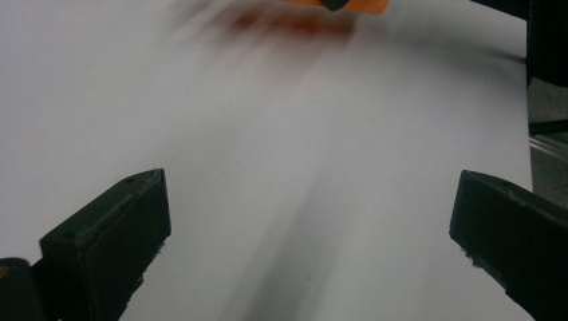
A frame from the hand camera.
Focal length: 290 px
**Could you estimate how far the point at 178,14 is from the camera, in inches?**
Approximately 10.4 in.

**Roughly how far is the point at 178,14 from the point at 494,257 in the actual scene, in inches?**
Approximately 11.4 in.

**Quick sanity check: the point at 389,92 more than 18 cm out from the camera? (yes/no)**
Yes.

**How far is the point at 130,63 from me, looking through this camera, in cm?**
Approximately 22.4 cm.

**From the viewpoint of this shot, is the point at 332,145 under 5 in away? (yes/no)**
No.

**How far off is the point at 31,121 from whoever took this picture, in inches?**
Approximately 7.3 in.

